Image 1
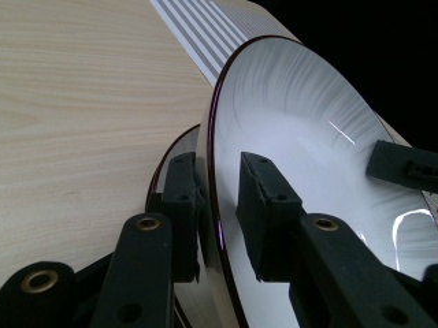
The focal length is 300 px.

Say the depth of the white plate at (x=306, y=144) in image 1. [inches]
7.7 inches
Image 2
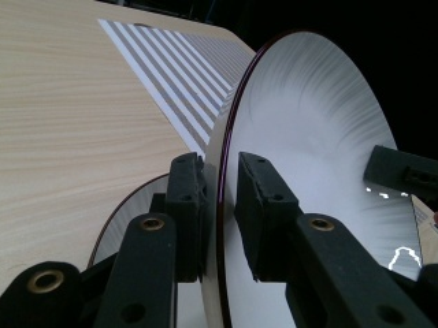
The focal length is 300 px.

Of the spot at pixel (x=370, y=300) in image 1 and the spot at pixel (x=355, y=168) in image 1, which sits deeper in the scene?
the spot at pixel (x=355, y=168) in image 1
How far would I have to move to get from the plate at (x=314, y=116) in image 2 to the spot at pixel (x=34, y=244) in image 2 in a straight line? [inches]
7.2 inches
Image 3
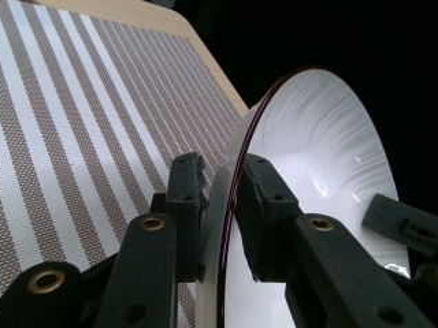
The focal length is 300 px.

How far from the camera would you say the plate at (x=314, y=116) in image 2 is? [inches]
7.2 inches
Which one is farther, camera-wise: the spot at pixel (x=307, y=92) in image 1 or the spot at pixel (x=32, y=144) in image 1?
the spot at pixel (x=307, y=92) in image 1
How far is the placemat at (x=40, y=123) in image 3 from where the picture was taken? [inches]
7.9 inches
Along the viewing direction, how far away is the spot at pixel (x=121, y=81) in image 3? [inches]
11.1 inches
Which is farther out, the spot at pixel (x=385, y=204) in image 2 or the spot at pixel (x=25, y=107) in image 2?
the spot at pixel (x=25, y=107) in image 2
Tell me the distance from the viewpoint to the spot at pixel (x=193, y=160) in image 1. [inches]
4.2 inches
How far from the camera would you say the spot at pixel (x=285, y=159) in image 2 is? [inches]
6.8 inches
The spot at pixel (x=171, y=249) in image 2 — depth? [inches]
2.4 inches
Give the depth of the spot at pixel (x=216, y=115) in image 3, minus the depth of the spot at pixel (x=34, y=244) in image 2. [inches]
7.2 inches
